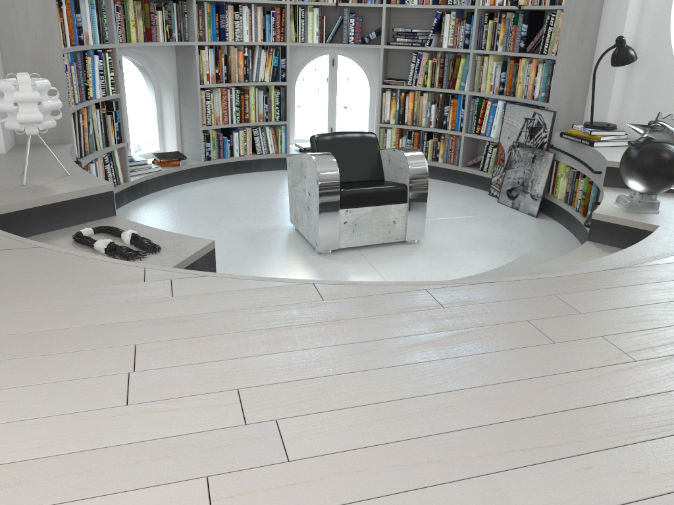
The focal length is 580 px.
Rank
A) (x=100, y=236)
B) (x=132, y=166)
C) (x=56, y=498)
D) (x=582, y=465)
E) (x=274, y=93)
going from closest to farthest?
(x=56, y=498) → (x=582, y=465) → (x=100, y=236) → (x=132, y=166) → (x=274, y=93)

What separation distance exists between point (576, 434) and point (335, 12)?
216 inches

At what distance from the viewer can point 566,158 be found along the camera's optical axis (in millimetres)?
4630

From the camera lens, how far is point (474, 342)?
1587 mm

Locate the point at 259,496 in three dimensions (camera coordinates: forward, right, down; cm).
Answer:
(105, -14, 47)

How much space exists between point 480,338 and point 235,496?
820mm

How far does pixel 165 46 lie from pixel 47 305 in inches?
168

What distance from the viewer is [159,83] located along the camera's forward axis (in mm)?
5637

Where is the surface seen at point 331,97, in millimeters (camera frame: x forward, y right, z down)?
(6414, -62, -1512)

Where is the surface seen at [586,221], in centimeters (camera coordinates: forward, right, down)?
(347, 148, -8)

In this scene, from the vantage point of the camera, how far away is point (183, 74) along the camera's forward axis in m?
5.51

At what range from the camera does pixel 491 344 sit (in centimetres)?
158

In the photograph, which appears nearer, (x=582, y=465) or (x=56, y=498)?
(x=56, y=498)

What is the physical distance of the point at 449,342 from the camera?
5.20 feet

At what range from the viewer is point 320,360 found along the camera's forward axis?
4.87ft

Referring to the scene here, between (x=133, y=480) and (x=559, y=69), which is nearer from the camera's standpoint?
(x=133, y=480)

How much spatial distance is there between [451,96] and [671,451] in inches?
191

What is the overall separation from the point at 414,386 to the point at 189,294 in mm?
791

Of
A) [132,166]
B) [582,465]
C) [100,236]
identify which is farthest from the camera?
[132,166]

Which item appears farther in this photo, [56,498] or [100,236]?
[100,236]

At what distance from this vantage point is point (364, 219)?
3992mm

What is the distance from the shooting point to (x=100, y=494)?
1050mm

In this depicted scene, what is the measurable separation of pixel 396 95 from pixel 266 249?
2.65m
